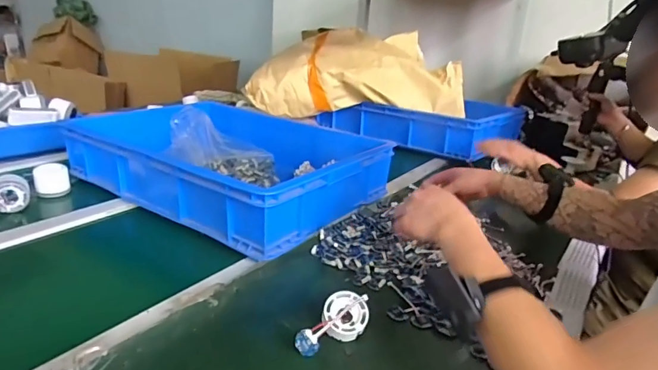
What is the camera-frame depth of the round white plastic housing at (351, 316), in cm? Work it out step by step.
Edge pixels: (345, 290), (345, 342)
Actual size across the line of sight ≈ 6.4 cm
Size in the image = 342 - 290 = 52 px
Focal length ≈ 430 px
Depth = focal length × actual size / size in the image = 430 × 6.4 / 52 = 52.9 cm
